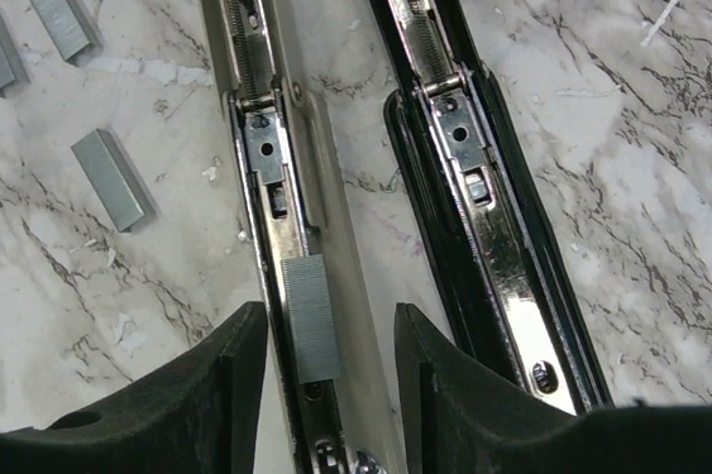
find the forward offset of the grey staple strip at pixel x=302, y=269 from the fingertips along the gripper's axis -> Approx. 0.015 m.
